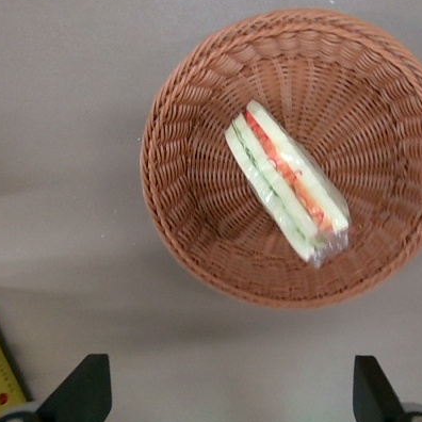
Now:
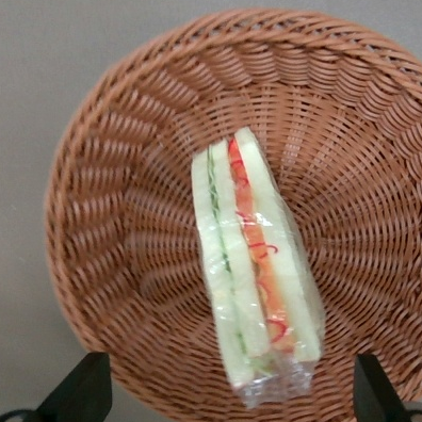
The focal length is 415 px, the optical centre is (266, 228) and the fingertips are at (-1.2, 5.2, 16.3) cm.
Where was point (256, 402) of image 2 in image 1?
[321, 264]
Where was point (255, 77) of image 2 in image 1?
[244, 63]
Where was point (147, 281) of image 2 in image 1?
[222, 226]
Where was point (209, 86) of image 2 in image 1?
[217, 82]
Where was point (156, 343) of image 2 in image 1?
[244, 265]
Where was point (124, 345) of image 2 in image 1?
[225, 272]
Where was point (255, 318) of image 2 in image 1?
[303, 216]
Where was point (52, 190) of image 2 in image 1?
[147, 188]
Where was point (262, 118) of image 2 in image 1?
[259, 89]
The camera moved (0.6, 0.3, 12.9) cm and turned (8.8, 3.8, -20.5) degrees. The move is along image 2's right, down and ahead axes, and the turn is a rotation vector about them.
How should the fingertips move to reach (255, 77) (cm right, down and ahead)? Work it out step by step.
Same point in image 1: (244, 63)
Lens distortion: small
With the camera's turn undone = (244, 63) rotated by (-8.8, -3.8, 20.5) degrees = (264, 130)
Shift in y = 130 - 77 = 53 px
Pixels from centre = 130 - 228 = -98 px
Depth = (focal length * move down - pixels from centre * move ahead) / shift = (415 * 0.3 - (-98) * 12.9) / 53 = (124.5 - (-1264.2)) / 53 = 1388.7 / 53 = 26.2 cm
Right of the camera = (x - centre x) * depth / focal length = (255 - 266) * 26.2 / 415 = -0.7 cm
Down from the camera = (y - centre y) * depth / focal length = (77 - 228) * 26.2 / 415 = -9.5 cm
Offset = (right, down, depth) - fingertips = (-0.7, -9.5, 26.2) - (-1.2, 5.2, 16.3) = (0.5, -14.7, 9.9) cm
Between the fingers? no
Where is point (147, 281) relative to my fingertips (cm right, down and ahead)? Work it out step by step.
Same point in image 1: (222, 226)
Lens distortion: small
With the camera's turn undone = (222, 226) rotated by (-8.8, -3.8, 20.5) degrees = (186, 269)
Shift in x = 186 - 147 = 39 px
Pixels from centre = 186 - 266 = -80 px
Depth = (focal length * move right - pixels from centre * move ahead) / shift = (415 * 0.6 - (-80) * 12.9) / 39 = (249 - (-1032)) / 39 = 1281 / 39 = 32.8 cm
Right of the camera = (x - centre x) * depth / focal length = (147 - 266) * 32.8 / 415 = -9.4 cm
Down from the camera = (y - centre y) * depth / focal length = (281 - 228) * 32.8 / 415 = 4.2 cm
Offset = (right, down, depth) - fingertips = (-9.4, 4.2, 32.8) - (-1.2, 5.2, 16.3) = (-8.2, -1.0, 16.5) cm
Between the fingers? no
